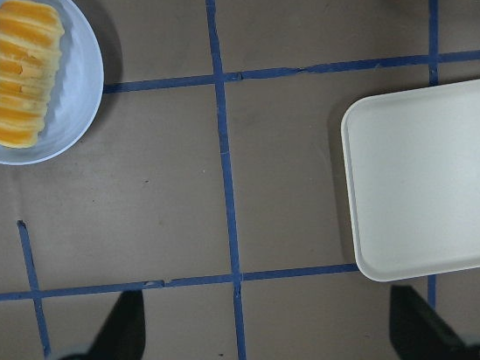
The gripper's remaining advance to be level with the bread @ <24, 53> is 0.247 m.
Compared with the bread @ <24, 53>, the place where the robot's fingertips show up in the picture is lower.
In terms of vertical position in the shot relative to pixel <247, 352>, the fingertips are further up.
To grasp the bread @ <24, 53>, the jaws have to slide left.
